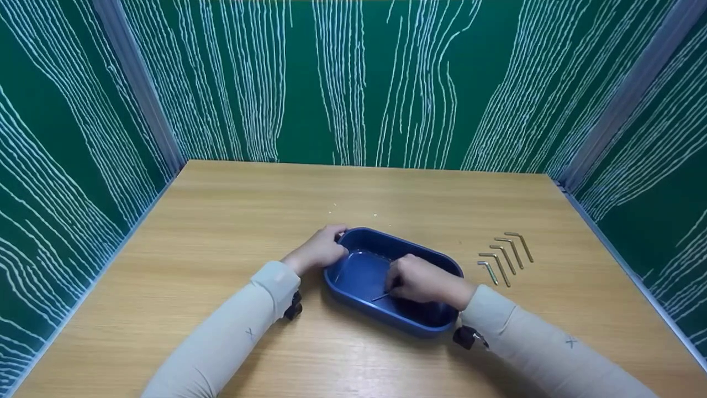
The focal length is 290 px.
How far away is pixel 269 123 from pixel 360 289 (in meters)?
0.521

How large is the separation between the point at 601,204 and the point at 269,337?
0.911m

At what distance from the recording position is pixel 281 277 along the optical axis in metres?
0.463

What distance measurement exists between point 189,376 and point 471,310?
38.6 cm

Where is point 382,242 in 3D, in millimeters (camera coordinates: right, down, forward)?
(88, 83, 596)

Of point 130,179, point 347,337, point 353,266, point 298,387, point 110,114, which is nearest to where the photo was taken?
point 298,387

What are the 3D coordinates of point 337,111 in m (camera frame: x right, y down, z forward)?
(-0.005, -0.241, 0.782)

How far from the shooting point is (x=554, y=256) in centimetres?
64.7

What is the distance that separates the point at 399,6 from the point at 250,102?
1.402ft

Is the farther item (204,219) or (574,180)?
(574,180)

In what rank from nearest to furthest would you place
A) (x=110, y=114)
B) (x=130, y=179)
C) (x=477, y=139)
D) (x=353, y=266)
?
(x=353, y=266)
(x=110, y=114)
(x=130, y=179)
(x=477, y=139)

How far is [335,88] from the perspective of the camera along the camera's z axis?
740 millimetres

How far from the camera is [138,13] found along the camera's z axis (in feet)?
2.145

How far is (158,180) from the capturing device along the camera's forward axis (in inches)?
34.44

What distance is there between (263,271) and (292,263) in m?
0.050

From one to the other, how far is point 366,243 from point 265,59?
0.496 metres

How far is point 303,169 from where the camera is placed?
2.847 ft

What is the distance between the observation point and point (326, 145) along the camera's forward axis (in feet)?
2.818

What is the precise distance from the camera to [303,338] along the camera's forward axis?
50.8 cm

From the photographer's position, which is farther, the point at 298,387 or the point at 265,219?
the point at 265,219

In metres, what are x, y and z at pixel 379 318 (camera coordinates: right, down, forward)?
(0.073, 0.214, 0.537)

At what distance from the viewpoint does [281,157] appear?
2.934 ft

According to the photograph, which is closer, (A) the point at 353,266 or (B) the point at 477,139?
(A) the point at 353,266
